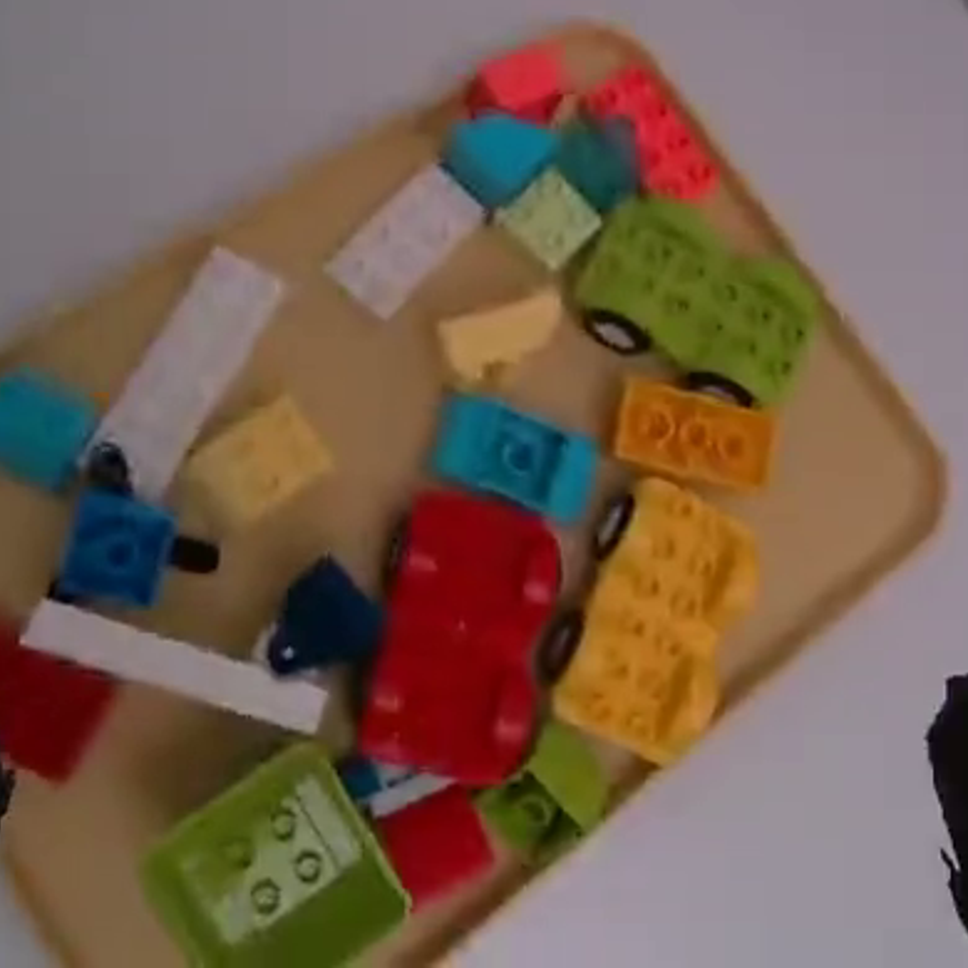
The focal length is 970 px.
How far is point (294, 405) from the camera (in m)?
0.358
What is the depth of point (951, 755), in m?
0.093
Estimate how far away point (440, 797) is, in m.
0.337
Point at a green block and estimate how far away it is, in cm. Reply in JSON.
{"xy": [549, 217], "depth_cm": 39.1}
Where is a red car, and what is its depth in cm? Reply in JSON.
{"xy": [477, 564], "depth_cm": 34.8}
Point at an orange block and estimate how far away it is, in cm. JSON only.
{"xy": [691, 435], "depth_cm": 38.3}
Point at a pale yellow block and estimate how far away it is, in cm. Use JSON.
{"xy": [261, 460], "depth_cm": 35.1}
